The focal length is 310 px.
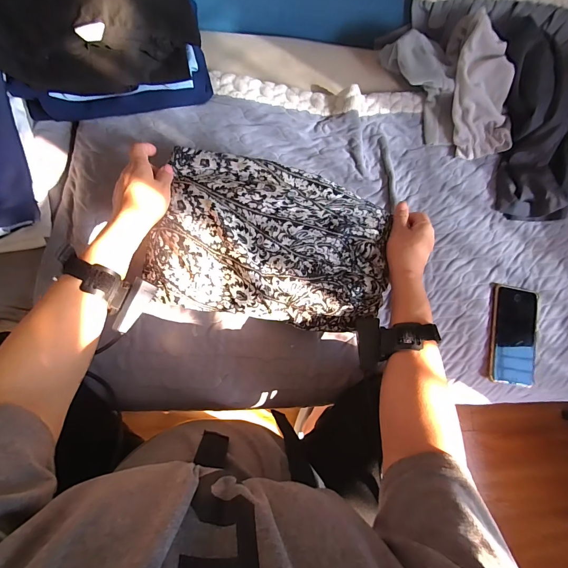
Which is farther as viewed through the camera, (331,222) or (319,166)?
(319,166)

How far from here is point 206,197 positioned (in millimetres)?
435

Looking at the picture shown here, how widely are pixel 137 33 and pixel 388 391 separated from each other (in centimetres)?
58.6

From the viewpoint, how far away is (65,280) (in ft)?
1.065

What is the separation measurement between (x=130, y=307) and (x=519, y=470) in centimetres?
131.7

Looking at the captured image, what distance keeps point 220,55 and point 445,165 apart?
0.450 metres

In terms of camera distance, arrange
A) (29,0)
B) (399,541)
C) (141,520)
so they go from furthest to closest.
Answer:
(29,0) > (399,541) > (141,520)

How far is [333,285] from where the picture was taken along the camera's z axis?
0.417m

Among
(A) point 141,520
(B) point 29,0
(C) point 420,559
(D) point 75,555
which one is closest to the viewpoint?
(D) point 75,555

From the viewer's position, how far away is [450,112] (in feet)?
1.800

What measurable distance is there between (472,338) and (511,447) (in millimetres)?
819

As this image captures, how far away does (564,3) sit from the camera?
1.767ft

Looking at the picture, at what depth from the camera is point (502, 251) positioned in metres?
0.563

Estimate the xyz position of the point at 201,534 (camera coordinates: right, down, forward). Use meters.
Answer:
(-0.059, 0.179, 0.219)

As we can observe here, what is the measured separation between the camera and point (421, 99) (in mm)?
563

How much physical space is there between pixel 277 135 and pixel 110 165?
274 millimetres

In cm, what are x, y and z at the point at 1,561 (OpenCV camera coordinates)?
(-14.4, 14.1, 15.5)

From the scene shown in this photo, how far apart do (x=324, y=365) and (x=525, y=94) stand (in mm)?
573

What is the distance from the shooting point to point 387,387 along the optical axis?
389mm

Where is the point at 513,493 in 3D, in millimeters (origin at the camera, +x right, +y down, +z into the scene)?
(769, 701, 1038)

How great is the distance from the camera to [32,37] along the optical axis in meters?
0.396

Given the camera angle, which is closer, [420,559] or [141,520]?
[141,520]

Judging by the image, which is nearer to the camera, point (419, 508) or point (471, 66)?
point (419, 508)
